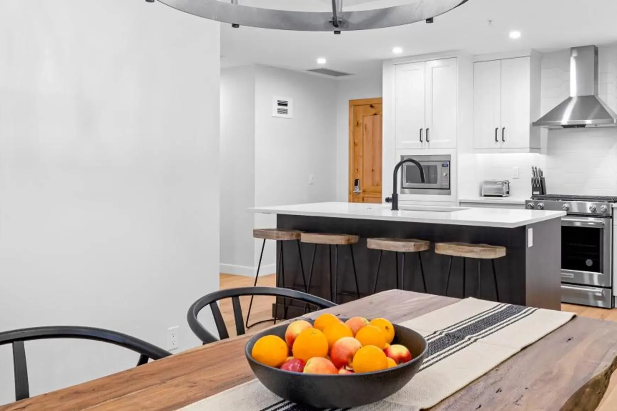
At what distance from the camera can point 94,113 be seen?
292 centimetres

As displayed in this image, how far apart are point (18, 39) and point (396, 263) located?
2574mm

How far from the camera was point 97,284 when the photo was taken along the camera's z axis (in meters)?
3.00

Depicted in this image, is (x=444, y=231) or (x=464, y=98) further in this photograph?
(x=464, y=98)

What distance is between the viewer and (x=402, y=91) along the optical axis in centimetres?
626

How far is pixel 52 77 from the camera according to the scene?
9.03ft

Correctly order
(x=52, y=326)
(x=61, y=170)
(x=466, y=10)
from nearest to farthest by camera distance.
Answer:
(x=52, y=326)
(x=61, y=170)
(x=466, y=10)

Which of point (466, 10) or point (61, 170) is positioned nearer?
point (61, 170)

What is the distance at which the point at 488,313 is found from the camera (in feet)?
6.33

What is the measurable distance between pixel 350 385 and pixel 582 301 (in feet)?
15.6

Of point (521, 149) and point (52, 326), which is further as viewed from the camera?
point (521, 149)

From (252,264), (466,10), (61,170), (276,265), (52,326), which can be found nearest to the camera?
(52,326)

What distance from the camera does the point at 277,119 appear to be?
6811 mm

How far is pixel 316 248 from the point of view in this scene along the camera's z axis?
4.44m

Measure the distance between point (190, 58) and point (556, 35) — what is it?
3.47 meters

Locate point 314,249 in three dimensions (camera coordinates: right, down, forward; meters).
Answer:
(0.05, 0.33, 4.47)

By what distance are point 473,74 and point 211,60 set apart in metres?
3.51

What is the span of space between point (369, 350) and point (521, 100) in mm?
5179

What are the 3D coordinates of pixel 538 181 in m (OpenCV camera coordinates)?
(2.43, -0.25, 5.87)

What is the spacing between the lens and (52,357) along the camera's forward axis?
2.85 meters

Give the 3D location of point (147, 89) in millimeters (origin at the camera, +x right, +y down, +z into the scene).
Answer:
(-850, -626, 3146)

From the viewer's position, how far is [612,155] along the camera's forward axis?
18.0ft

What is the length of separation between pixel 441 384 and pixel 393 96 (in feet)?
17.5
